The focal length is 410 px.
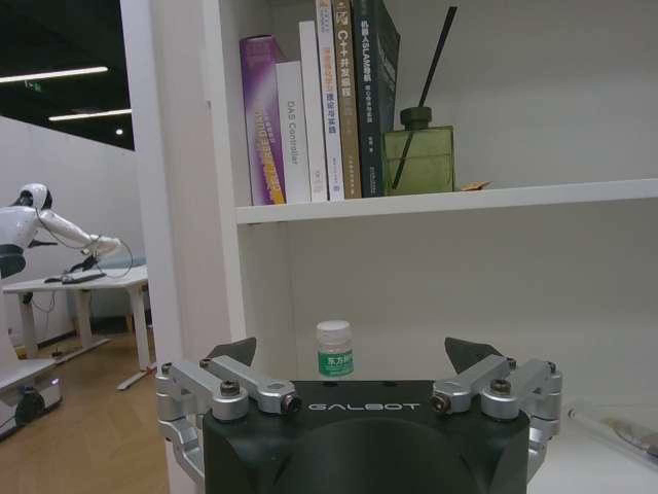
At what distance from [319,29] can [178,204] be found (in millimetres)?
394

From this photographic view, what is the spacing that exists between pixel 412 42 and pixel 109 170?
4.999 m

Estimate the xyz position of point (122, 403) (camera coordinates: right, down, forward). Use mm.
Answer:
(-1290, 953, 2494)

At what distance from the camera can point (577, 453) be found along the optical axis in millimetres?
525

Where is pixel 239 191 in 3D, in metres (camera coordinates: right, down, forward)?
(-0.103, -0.067, 0.457)

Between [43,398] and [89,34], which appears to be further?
[89,34]

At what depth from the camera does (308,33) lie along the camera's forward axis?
18.30 inches

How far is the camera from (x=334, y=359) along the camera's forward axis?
0.461 metres

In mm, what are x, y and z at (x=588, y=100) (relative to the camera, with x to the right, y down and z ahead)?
(391, -227, 606)

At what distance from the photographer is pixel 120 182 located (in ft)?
16.070

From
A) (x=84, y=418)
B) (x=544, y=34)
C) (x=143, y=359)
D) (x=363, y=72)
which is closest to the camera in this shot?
(x=363, y=72)

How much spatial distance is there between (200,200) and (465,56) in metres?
0.491

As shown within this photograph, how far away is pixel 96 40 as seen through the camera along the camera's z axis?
16.238 ft

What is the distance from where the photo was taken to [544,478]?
0.484m

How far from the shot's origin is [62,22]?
4.550 m

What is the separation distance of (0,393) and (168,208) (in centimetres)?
223.7

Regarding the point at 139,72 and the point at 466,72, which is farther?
the point at 139,72

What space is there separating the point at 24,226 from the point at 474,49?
2793 mm

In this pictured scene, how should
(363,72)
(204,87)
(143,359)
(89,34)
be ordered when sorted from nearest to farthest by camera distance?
(363,72) → (204,87) → (143,359) → (89,34)

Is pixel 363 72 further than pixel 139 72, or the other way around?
pixel 139 72

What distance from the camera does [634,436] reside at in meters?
0.525

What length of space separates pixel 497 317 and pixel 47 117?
6477 mm

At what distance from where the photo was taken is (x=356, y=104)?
471mm
